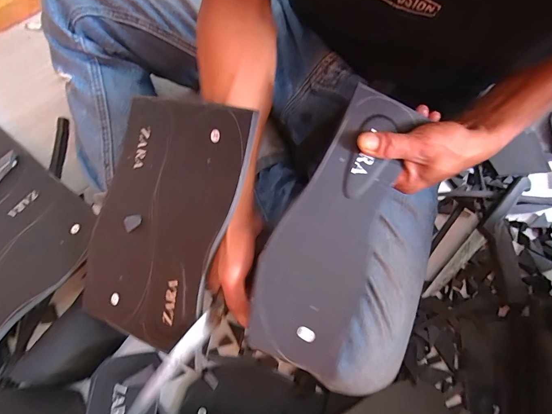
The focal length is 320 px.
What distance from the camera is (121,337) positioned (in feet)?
1.407

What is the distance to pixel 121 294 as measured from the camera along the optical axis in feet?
1.199

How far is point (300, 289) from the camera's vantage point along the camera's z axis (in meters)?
0.294

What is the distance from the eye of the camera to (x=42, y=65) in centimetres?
58.8

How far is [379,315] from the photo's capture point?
12.90 inches

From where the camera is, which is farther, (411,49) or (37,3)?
(37,3)

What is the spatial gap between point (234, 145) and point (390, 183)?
0.152 metres

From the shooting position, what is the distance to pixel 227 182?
12.09 inches

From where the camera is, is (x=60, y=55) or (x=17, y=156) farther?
(x=17, y=156)

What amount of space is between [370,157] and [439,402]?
1.117 ft

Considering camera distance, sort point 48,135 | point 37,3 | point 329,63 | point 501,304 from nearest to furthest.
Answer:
point 329,63 < point 501,304 < point 48,135 < point 37,3

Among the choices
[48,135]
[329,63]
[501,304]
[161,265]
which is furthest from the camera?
[48,135]

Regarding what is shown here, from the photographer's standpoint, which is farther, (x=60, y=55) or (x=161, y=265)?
(x=60, y=55)

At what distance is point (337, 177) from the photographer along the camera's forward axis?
0.296 meters

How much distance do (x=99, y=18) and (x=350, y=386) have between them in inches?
20.17

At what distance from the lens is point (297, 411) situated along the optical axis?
0.398 m

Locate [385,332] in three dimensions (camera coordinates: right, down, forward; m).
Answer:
(0.112, 0.128, 0.324)

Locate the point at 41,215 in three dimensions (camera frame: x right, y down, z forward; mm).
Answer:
(-325, 12, 445)

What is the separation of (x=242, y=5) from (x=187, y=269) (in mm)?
267

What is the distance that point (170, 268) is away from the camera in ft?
1.118

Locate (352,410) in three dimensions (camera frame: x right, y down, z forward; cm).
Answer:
(8.8, 23.5, 36.4)

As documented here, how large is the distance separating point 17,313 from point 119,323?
15.6 centimetres

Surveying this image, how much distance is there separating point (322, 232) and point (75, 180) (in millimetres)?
431
